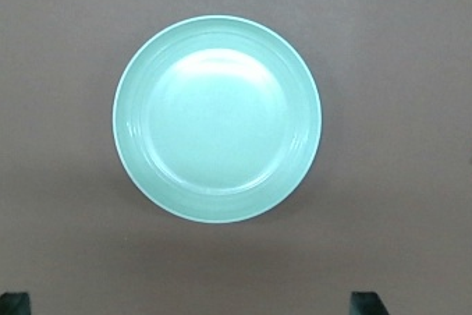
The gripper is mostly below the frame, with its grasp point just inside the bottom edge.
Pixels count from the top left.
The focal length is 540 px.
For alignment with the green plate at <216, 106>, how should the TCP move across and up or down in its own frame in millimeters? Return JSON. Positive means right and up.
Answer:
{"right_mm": 1, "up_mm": 23}
